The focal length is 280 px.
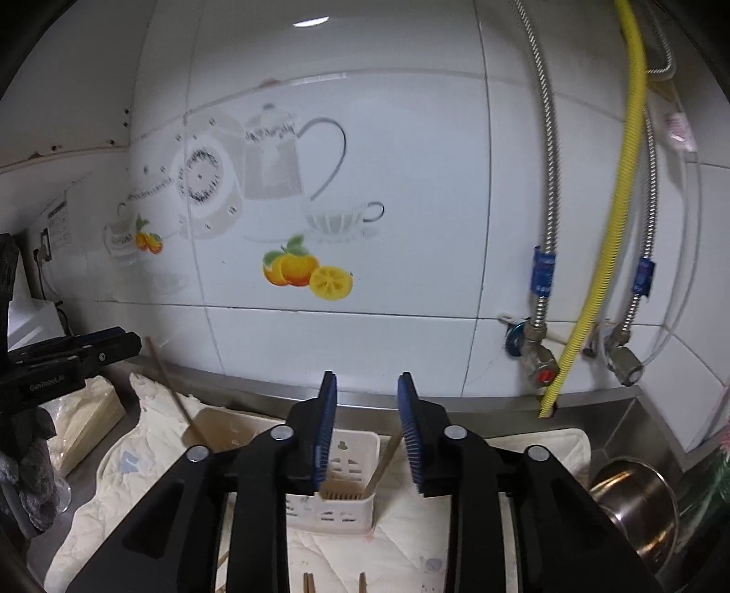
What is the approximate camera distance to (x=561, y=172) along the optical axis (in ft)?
0.66

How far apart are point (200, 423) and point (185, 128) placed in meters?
0.34

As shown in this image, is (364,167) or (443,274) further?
(443,274)

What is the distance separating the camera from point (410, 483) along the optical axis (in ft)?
1.05

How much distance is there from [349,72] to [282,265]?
21.3 centimetres

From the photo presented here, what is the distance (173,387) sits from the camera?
0.36m

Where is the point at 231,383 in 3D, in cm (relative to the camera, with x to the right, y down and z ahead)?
(-18.8, 10.3, 35.7)

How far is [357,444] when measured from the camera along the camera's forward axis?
9.90 inches

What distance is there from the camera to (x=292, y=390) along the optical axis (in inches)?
13.81

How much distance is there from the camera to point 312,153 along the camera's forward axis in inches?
9.28

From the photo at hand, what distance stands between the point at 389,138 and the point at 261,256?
0.18 metres

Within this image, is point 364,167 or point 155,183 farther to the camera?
point 155,183

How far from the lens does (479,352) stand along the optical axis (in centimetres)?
29.8

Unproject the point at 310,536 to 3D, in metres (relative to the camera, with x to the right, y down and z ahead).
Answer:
(-0.064, 0.270, 0.251)

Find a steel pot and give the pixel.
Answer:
[634, 507]

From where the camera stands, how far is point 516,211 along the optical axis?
23.0cm

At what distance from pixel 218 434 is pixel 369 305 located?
0.23 m

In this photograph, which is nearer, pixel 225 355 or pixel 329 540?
pixel 329 540
